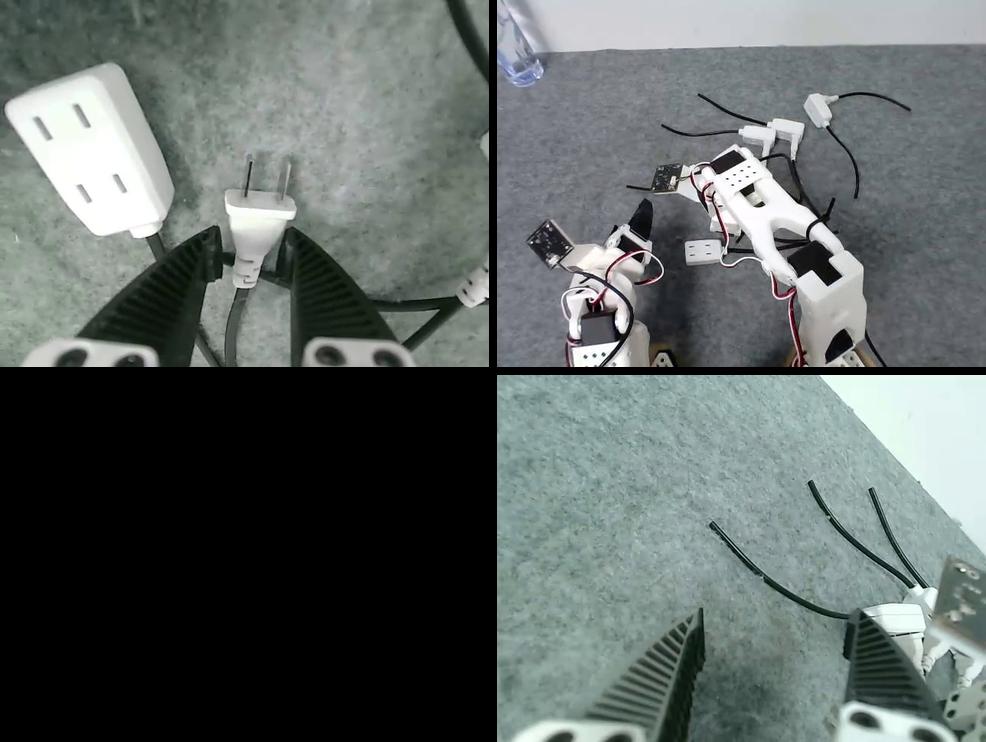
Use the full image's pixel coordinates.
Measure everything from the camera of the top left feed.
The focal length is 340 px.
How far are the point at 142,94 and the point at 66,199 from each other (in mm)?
40

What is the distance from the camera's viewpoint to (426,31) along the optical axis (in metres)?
0.100

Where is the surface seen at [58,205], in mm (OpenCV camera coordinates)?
(-73, 8, 131)

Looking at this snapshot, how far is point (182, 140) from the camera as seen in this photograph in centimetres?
11.8

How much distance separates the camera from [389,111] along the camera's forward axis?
0.110 meters

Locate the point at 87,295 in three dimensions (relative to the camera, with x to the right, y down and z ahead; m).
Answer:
(-0.072, 0.049, 0.151)

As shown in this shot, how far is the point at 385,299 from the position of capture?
14.8 cm

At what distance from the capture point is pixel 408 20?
3.88 inches

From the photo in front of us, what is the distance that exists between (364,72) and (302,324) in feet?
0.245

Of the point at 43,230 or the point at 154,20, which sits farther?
the point at 43,230

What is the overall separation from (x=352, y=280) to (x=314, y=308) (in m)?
0.016

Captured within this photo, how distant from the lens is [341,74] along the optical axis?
0.347 feet

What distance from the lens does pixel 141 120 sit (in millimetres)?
107

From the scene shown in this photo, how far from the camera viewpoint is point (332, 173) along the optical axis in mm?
121

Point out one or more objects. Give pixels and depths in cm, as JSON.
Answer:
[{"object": "white socket", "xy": [92, 149], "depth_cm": 9.8}, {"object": "white two-prong plug", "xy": [259, 215], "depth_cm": 11.6}]

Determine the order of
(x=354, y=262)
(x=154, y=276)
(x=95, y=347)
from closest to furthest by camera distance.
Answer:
(x=95, y=347) → (x=154, y=276) → (x=354, y=262)

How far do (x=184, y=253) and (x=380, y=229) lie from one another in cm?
7.4
